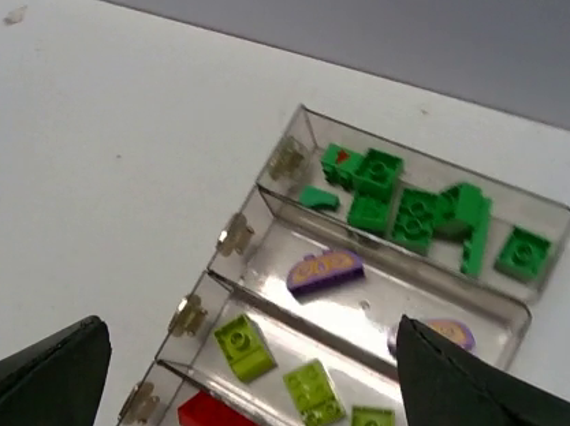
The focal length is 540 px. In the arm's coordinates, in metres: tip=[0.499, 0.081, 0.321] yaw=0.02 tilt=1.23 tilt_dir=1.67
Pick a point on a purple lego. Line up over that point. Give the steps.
Purple lego: at (334, 268)
Spot straight below the gripper: (350, 410)
Offset right in the image ≈ -0.007 m
Offset up in the image ≈ 0.109 m
Image right, in the arm's axes = (cos(yaw), sin(yaw)) = (cos(0.02), sin(0.02)) = (1.000, 0.020)
Image up, in the arm's axes = (-sin(yaw), cos(yaw)) = (-0.020, 1.000)
Move = offset right · image right + offset up · image up = -0.007 · (1.000, 0.020) + 0.109 · (-0.020, 1.000) = (-0.009, 0.109) m
Goal = tip + move = (0.499, 0.081) + (-0.009, 0.109) = (0.490, 0.190) m
Length of the move = √((-0.009)² + 0.109²) = 0.109 m
Lined up before moving (within 0.02 m)? 0.109 ≥ 0.02, so no
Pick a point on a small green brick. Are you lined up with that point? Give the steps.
Small green brick: at (461, 201)
Spot straight below the gripper: (350, 410)
Offset right in the image ≈ 0.093 m
Offset up in the image ≈ 0.149 m
Image right, in the arm's axes = (cos(yaw), sin(yaw)) = (cos(0.02), sin(0.02)) = (1.000, 0.020)
Image up, in the arm's axes = (-sin(yaw), cos(yaw)) = (-0.020, 1.000)
Move = offset right · image right + offset up · image up = 0.093 · (1.000, 0.020) + 0.149 · (-0.020, 1.000) = (0.090, 0.151) m
Goal = tip + move = (0.499, 0.081) + (0.090, 0.151) = (0.589, 0.232) m
Length of the move = √(0.090² + 0.151²) = 0.176 m
Lined up (within 0.02 m)? 0.176 ≥ 0.02, so no
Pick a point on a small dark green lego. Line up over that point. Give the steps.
Small dark green lego: at (522, 258)
Spot straight below the gripper: (350, 410)
Offset right in the image ≈ 0.137 m
Offset up in the image ≈ 0.110 m
Image right, in the arm's axes = (cos(yaw), sin(yaw)) = (cos(0.02), sin(0.02)) = (1.000, 0.020)
Image up, in the arm's axes = (-sin(yaw), cos(yaw)) = (-0.020, 1.000)
Move = offset right · image right + offset up · image up = 0.137 · (1.000, 0.020) + 0.110 · (-0.020, 1.000) = (0.135, 0.113) m
Goal = tip + move = (0.499, 0.081) + (0.135, 0.113) = (0.634, 0.194) m
Length of the move = √(0.135² + 0.113²) = 0.176 m
Lined up before moving (within 0.02 m)? 0.176 ≥ 0.02, so no
